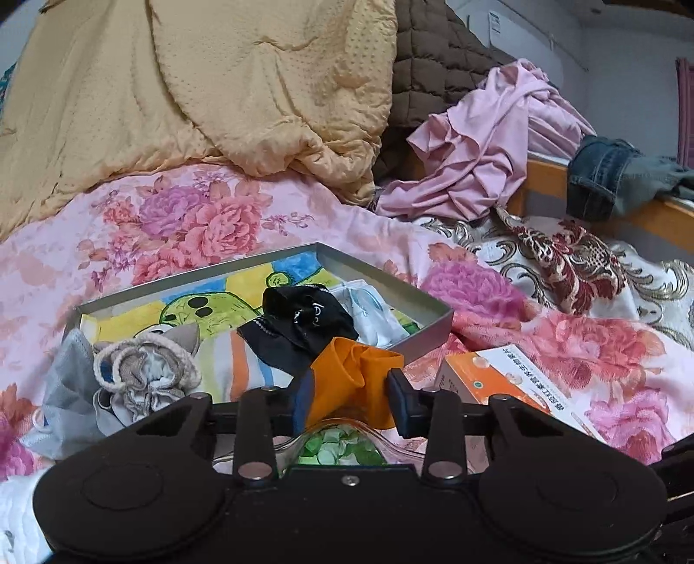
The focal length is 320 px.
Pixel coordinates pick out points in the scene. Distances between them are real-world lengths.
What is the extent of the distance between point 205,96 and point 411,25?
21.02 inches

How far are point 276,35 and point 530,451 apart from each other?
3.503 feet

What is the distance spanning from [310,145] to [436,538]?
0.643m

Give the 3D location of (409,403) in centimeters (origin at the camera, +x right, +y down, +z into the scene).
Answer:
(2.0, 3.6, 10.8)

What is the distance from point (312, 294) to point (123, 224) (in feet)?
1.343

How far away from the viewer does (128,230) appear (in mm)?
440

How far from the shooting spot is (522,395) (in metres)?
0.200

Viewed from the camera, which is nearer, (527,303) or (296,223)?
(527,303)

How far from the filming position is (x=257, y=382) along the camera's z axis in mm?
207

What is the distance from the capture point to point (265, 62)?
0.715 m

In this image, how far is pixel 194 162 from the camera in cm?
57.0

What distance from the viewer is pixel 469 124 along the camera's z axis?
1.721 ft

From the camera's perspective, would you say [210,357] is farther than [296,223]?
No

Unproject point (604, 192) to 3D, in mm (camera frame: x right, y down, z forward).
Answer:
(337, -144, 317)

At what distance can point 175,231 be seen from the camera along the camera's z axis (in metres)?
0.478

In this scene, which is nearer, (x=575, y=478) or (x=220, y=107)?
(x=575, y=478)

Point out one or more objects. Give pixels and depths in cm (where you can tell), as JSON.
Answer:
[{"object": "yellow quilt", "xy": [195, 87], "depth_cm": 60.6}, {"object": "white mask", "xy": [371, 310], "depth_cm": 28.9}, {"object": "grey tray", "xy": [427, 336], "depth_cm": 28.2}, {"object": "orange soft band", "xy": [358, 378]}, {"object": "black cloth", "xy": [304, 323], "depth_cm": 25.5}]

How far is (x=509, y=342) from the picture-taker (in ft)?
0.878
